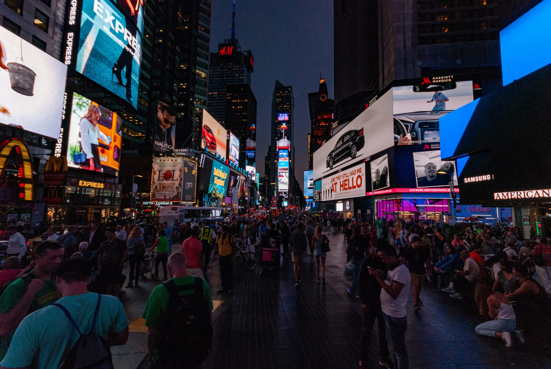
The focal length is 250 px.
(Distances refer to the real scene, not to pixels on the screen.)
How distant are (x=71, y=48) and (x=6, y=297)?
30768 millimetres

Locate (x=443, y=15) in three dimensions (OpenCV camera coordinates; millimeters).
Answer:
(30772, -31009, 46562)

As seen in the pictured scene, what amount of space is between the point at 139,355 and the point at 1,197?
74.6ft

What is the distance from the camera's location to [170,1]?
6494 centimetres

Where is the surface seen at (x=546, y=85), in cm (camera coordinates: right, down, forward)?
(1009, -369, 945)

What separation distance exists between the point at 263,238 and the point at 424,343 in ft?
20.1

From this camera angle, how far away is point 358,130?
4159 cm

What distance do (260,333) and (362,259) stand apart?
2.57m

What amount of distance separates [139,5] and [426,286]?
141 ft

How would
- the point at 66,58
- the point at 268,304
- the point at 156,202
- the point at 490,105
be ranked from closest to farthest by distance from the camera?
the point at 268,304
the point at 490,105
the point at 66,58
the point at 156,202

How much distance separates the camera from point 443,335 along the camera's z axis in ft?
16.2

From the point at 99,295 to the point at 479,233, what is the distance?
17384mm

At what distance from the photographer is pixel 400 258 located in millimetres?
9234

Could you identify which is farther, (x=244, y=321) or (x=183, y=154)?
(x=183, y=154)

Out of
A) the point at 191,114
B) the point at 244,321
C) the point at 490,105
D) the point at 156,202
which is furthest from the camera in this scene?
the point at 191,114

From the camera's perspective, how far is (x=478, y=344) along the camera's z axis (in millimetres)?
4586

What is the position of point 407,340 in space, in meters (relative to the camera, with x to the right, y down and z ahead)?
(2.47, 2.93, 4.76)

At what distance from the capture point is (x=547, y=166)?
9.59 metres

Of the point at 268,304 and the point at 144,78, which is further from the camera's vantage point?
the point at 144,78

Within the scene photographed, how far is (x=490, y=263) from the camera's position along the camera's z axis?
7156mm

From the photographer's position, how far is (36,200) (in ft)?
77.2

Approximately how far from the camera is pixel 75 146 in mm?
26453

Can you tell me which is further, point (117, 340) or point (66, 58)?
point (66, 58)
